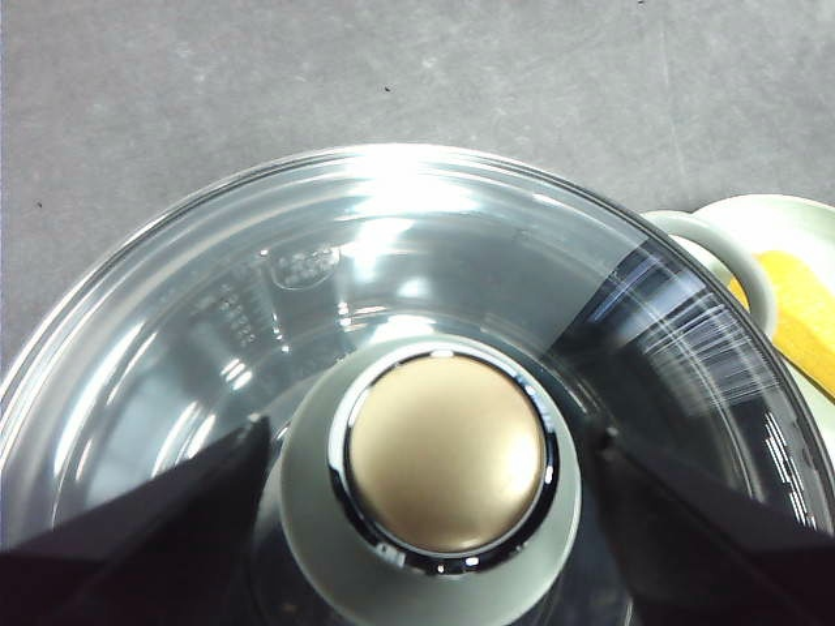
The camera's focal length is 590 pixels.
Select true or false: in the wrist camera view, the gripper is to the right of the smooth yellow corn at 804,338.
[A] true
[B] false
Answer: B
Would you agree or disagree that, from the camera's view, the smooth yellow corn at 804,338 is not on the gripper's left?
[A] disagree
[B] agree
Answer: B
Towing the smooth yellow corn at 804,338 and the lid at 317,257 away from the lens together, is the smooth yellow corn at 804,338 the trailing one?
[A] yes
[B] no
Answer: B
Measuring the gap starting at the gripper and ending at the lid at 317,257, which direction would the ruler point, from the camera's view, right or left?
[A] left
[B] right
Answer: A
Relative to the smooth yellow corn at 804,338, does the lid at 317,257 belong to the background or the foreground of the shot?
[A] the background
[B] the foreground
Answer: B
